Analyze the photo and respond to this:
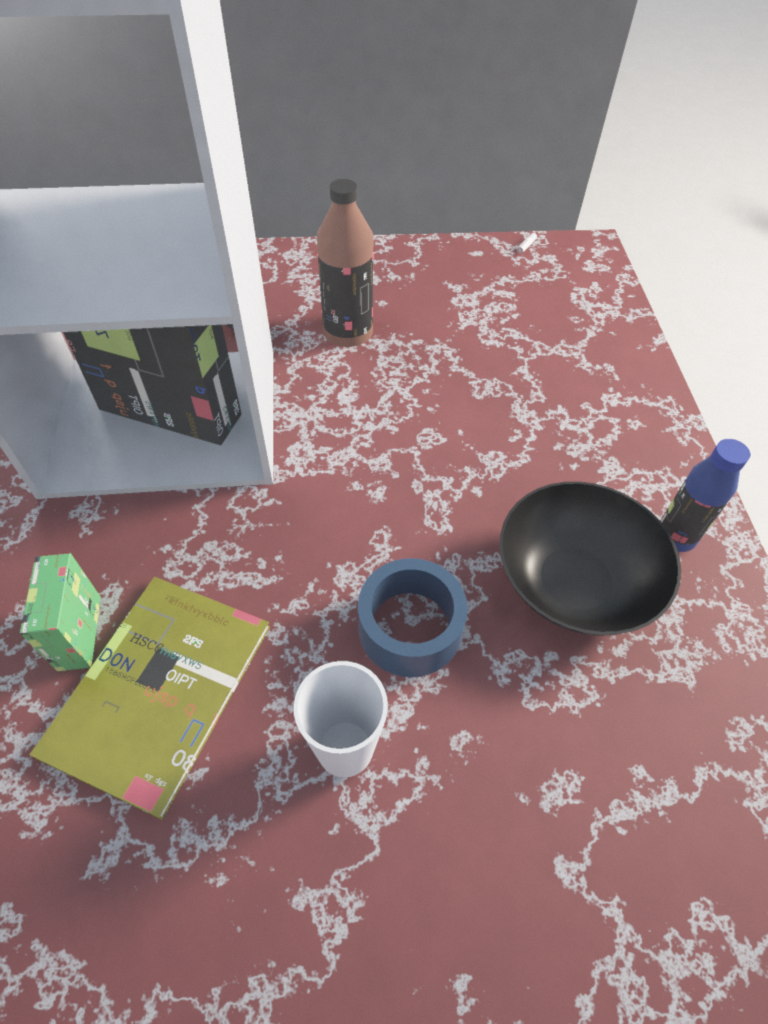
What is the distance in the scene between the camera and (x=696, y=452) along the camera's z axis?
0.794 m

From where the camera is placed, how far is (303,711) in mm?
518

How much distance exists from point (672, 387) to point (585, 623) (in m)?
0.378

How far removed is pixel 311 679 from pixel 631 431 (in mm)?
513

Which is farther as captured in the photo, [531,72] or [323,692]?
[531,72]

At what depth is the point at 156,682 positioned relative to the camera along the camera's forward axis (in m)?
0.611

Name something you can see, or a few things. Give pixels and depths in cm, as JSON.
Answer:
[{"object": "box", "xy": [61, 612], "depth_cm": 57.1}, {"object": "bottle", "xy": [345, 269], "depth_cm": 79.3}]

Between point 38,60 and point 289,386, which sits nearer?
point 289,386

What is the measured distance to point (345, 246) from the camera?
773 mm

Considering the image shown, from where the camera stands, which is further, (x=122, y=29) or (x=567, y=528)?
(x=122, y=29)

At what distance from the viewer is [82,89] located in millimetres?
1014

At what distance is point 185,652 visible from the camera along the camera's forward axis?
2.059ft

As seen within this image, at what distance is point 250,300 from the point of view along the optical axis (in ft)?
2.129

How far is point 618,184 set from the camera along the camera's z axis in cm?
248.5

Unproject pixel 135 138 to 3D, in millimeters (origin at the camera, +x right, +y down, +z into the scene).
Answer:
(-397, -596, 1077)

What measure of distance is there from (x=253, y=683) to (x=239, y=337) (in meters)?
0.312

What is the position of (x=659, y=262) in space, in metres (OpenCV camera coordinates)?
(0.903, -0.818, 2.211)

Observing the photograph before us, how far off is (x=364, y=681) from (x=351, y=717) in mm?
78
